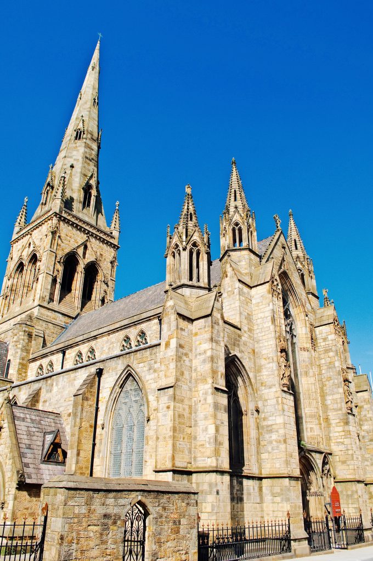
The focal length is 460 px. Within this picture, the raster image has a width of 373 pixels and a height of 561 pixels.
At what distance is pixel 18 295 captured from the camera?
38.8 metres

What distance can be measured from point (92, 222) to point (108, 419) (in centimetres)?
2598

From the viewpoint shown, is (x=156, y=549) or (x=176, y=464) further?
(x=176, y=464)

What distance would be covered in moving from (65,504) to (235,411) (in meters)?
9.27

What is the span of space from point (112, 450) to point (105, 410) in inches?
61.6

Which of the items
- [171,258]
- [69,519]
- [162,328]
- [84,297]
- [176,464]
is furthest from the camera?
[84,297]

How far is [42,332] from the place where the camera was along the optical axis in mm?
33375

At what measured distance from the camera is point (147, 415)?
16469mm

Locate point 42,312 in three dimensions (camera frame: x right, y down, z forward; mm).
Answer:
(-10861, 2420, 34531)

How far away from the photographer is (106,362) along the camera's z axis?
63.4 ft

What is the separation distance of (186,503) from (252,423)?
634 cm

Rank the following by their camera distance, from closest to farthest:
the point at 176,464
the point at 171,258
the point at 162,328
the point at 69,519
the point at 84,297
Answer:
the point at 69,519, the point at 176,464, the point at 162,328, the point at 171,258, the point at 84,297

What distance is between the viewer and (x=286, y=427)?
17.2 metres

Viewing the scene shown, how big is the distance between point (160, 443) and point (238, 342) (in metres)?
5.52

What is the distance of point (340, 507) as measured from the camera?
20.6 meters

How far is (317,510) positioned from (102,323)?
16.4 meters

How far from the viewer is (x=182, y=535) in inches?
446

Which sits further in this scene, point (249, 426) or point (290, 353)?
point (290, 353)

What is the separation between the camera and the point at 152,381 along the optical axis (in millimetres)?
16797

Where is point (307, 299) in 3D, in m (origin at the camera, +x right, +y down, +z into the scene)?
(6.66, 1.07, 25.09)

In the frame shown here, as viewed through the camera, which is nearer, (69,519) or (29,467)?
(69,519)

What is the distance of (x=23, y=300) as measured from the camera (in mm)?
37375

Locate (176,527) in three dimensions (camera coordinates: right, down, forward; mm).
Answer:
(-236, 6086, 11250)
